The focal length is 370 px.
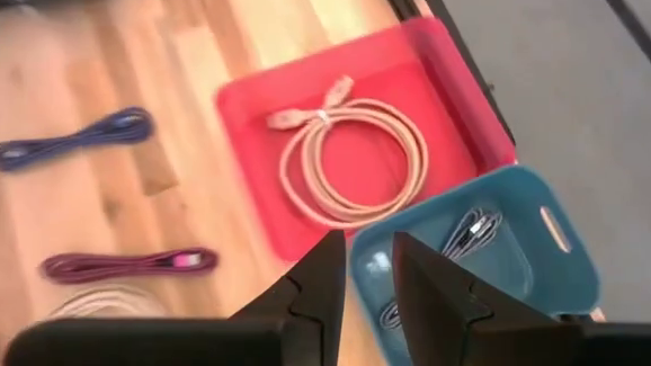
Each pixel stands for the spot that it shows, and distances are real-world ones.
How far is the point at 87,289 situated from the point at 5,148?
177 mm

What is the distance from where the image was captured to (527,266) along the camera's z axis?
0.39 m

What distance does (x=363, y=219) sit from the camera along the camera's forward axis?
1.285 feet

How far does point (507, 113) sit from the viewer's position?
4.827ft

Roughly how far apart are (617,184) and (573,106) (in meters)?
0.35

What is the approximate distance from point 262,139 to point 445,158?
212mm

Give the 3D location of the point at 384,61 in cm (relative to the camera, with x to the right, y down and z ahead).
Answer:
(7.1, -14.6, 43.8)

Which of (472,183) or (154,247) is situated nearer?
(472,183)

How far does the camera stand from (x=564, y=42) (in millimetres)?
1577

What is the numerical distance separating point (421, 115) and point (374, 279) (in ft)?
0.66

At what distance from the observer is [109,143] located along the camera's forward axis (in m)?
0.42

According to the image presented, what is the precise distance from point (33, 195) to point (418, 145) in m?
0.42

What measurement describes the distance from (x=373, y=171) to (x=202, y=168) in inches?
7.55

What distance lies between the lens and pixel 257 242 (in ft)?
1.29

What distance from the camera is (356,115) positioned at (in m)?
0.42

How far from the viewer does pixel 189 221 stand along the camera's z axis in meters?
0.40

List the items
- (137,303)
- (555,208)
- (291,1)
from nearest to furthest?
(555,208), (137,303), (291,1)

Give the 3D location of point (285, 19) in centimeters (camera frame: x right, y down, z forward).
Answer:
(-5.1, -20.8, 46.8)

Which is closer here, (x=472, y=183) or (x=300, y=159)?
(x=472, y=183)

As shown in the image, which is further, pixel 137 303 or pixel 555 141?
pixel 555 141

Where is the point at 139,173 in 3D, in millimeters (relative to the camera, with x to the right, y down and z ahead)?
(-205, -10, 409)

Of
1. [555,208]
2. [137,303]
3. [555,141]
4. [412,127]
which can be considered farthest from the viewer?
[555,141]

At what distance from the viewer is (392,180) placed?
41.6 cm
